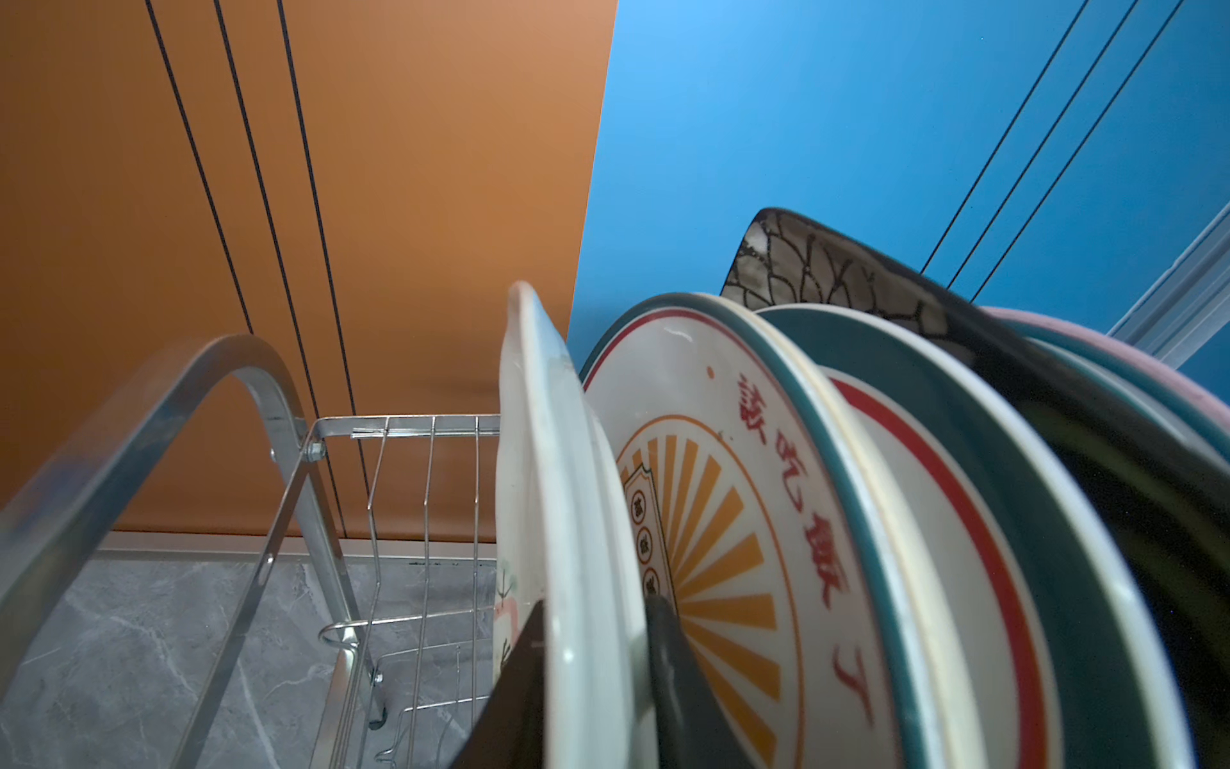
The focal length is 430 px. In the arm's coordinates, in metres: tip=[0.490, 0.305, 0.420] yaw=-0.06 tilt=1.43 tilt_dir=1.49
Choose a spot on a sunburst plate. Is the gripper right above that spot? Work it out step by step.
Sunburst plate: at (719, 533)
Where the gripper would land: (595, 619)
Offset right in the picture ≈ 0.034 m
Offset up in the picture ≈ 0.023 m
Picture right, in the arm's axes = (cos(yaw), sin(yaw)) = (cos(-0.06), sin(-0.06)) = (0.998, -0.060)
Picture up, in the arm's axes = (-sin(yaw), cos(yaw)) = (0.060, 0.998)
Move = offset right × picture right + offset up × picture up = 0.034 × (0.998, -0.060) + 0.023 × (0.060, 0.998) = (0.035, 0.021) m
New position = tip + move = (0.490, 0.305) + (0.035, 0.021) = (0.525, 0.326) m
Length of the move = √(0.035² + 0.021²) = 0.041 m
Lined up (within 0.02 m)? 0.041 ≥ 0.02, so no
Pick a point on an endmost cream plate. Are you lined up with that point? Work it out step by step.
Endmost cream plate: at (565, 466)
Where the gripper would land: (595, 619)
Offset right in the picture ≈ -0.011 m
Offset up in the picture ≈ 0.012 m
Picture right, in the arm's axes = (cos(yaw), sin(yaw)) = (cos(-0.06), sin(-0.06)) = (0.998, -0.060)
Picture up, in the arm's axes = (-sin(yaw), cos(yaw)) = (0.060, 0.998)
Move = offset right × picture right + offset up × picture up = -0.011 × (0.998, -0.060) + 0.012 × (0.060, 0.998) = (-0.010, 0.013) m
New position = tip + move = (0.490, 0.305) + (-0.010, 0.013) = (0.480, 0.318) m
Length of the move = √((-0.010)² + 0.013²) = 0.016 m
Lined up (within 0.02 m)? 0.016 < 0.02, so yes
